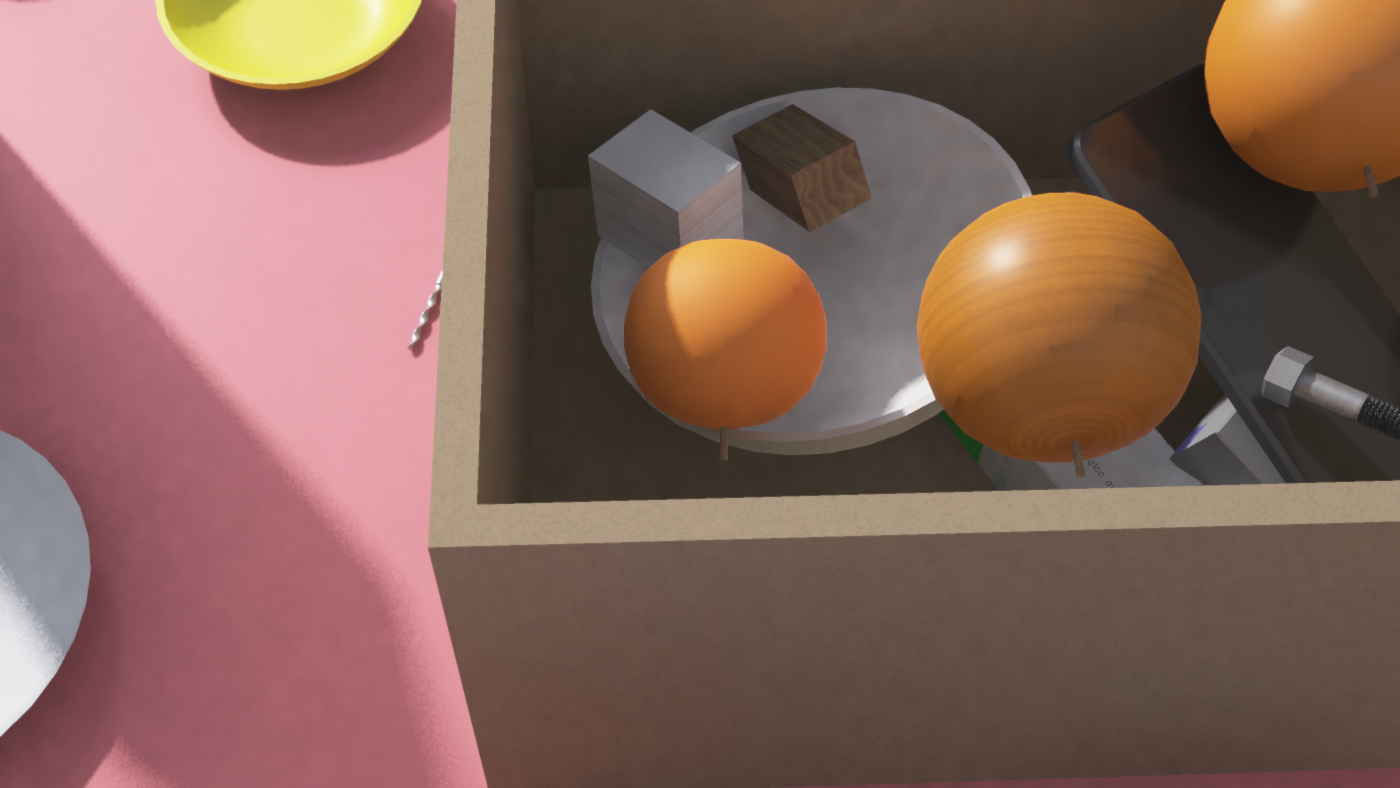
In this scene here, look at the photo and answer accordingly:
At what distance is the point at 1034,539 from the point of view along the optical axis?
425mm

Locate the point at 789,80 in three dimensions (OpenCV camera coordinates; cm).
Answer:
(3.3, -11.6, 64.5)

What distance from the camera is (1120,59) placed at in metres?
0.64

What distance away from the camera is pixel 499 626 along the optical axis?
1.490ft

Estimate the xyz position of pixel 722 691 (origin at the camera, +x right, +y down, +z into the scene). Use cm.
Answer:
(0.6, 8.5, 49.5)

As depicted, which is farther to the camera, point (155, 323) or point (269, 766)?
point (155, 323)

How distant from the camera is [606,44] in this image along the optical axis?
0.63 m

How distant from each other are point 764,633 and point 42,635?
0.845 feet

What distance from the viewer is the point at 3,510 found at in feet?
1.98

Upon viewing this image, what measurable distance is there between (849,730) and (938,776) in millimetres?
52

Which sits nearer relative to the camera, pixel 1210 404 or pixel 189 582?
pixel 189 582

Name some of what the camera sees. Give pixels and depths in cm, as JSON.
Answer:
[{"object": "block", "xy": [802, 167], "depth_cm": 58.4}]

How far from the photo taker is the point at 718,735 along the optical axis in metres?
0.52

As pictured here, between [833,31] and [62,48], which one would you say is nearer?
[833,31]

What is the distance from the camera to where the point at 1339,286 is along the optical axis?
1.922ft

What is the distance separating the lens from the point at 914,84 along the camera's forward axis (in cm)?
64.9

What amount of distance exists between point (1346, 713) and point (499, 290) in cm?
28.4

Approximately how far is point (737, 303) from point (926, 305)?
0.06m
